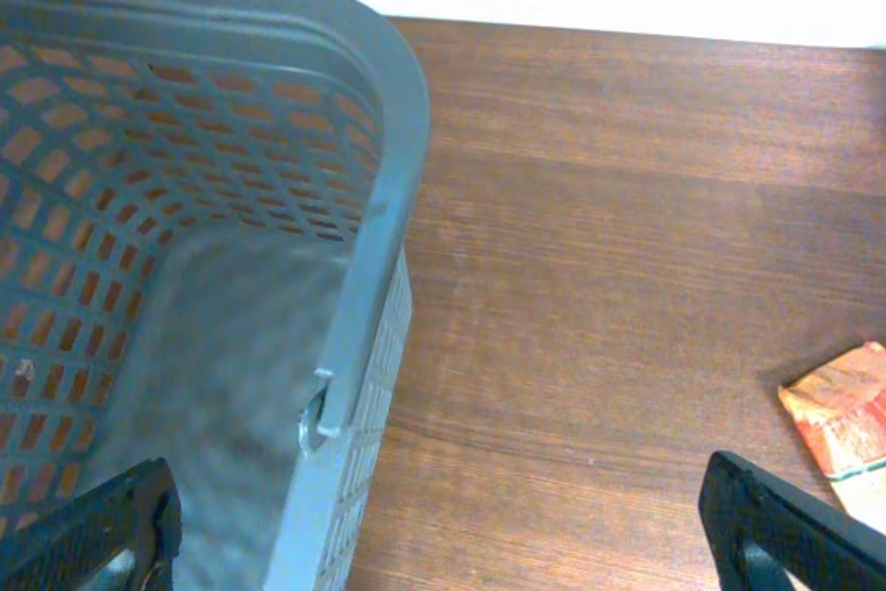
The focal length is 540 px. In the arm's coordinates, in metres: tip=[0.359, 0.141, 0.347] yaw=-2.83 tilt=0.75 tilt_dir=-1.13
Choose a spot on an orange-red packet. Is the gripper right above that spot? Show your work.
Orange-red packet: at (885, 457)
Where the gripper would land: (490, 459)
Offset right in the image ≈ 0.288 m
Offset up in the image ≈ 0.004 m
Image right, in the arm's axes = (cos(yaw), sin(yaw)) = (cos(-2.83), sin(-2.83)) = (-0.952, -0.307)
Image up, in the arm's axes = (-sin(yaw), cos(yaw)) = (0.307, -0.952)
Move = offset right * image right + offset up * image up = 0.288 * (-0.952, -0.307) + 0.004 * (0.307, -0.952) = (-0.273, -0.092) m
Target = tip + move = (0.359, 0.141) + (-0.273, -0.092) = (0.086, 0.049) m
Distance to move = sqrt((-0.273)^2 + (-0.092)^2) = 0.288 m
Lined up (within 0.02 m)? 0.288 >= 0.02, so no
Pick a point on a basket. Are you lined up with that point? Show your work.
Basket: at (173, 145)
Where the gripper would land: (490, 459)
Offset right in the image ≈ -0.204 m
Offset up in the image ≈ 0.200 m
Image right, in the arm's axes = (cos(yaw), sin(yaw)) = (cos(-2.83), sin(-2.83)) = (-0.952, -0.307)
Image up, in the arm's axes = (-sin(yaw), cos(yaw)) = (0.307, -0.952)
Move = offset right * image right + offset up * image up = -0.204 * (-0.952, -0.307) + 0.200 * (0.307, -0.952) = (0.256, -0.128) m
Target = tip + move = (0.359, 0.141) + (0.256, -0.128) = (0.615, 0.013) m
Distance to move = sqrt(0.256^2 + (-0.128)^2) = 0.286 m
Lined up (within 0.02 m)? 0.286 >= 0.02, so no
